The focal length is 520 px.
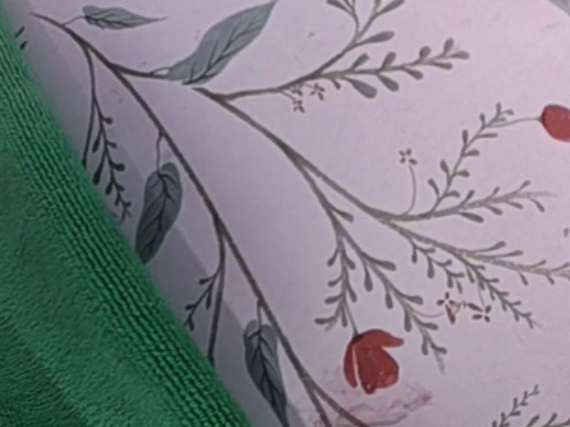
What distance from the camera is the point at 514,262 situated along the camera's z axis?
8.4 cm

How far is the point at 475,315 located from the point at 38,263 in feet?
0.31

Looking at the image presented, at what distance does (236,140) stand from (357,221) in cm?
3.0

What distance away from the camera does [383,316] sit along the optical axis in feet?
0.30

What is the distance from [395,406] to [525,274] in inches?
1.28

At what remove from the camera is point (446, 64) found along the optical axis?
94 mm

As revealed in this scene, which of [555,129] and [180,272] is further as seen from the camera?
[180,272]

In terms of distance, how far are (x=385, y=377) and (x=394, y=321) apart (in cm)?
1.0

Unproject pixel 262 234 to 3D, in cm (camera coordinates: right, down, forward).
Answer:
(-0.4, 0.4, 10.0)

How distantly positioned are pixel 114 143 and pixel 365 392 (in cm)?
7.8

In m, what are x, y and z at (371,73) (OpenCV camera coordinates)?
(0.017, -0.027, 0.098)

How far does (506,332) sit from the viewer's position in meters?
0.08

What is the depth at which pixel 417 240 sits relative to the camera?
90 mm

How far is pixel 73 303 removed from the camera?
0.10 metres

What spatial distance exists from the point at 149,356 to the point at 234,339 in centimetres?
1.7

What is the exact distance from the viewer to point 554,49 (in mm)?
87

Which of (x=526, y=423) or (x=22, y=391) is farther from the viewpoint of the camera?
(x=22, y=391)

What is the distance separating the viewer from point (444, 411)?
0.275ft

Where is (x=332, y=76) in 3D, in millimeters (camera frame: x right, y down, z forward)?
(10, -27, 101)

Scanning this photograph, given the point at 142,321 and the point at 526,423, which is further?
the point at 142,321

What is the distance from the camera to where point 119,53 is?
121mm
